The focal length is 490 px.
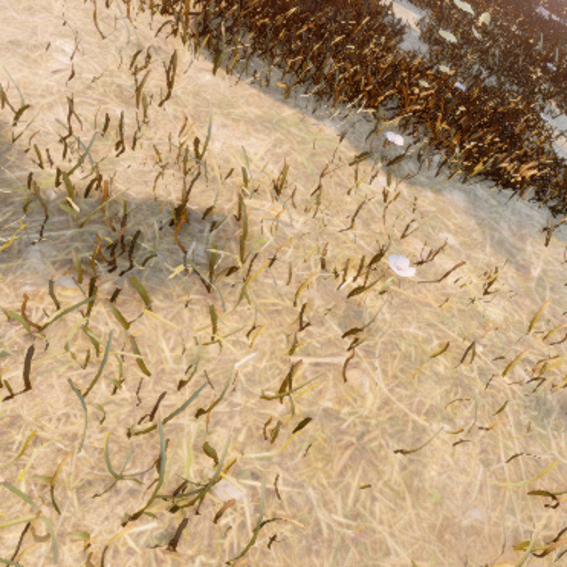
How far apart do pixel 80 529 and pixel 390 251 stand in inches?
111

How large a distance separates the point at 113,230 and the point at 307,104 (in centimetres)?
269

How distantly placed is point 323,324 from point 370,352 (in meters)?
0.37

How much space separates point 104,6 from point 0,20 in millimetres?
990

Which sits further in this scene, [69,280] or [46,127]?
[46,127]

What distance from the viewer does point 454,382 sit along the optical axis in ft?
10.9

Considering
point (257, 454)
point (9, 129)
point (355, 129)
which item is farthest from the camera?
point (355, 129)

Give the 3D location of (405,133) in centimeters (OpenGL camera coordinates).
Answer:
(144, 174, -552)

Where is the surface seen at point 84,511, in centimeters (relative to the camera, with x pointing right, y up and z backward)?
(-85, -99, -227)

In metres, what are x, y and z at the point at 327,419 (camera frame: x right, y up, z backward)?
(0.27, -0.79, -2.87)

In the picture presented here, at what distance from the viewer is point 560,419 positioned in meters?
3.47

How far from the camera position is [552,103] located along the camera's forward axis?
32.5 feet

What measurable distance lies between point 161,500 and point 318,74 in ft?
14.7

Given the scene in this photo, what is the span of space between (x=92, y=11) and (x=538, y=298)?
4.85 meters

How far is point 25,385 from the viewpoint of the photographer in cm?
239

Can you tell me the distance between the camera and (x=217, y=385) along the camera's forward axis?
2.83m

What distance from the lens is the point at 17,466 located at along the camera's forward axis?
7.66 feet

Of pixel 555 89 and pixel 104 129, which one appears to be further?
pixel 555 89

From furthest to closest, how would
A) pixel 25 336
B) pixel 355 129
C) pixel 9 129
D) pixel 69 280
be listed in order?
1. pixel 355 129
2. pixel 9 129
3. pixel 69 280
4. pixel 25 336

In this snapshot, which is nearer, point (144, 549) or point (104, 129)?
point (144, 549)

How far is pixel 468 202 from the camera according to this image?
5.01 m

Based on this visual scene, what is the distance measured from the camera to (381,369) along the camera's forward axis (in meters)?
3.21

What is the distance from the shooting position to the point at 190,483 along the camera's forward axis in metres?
2.45
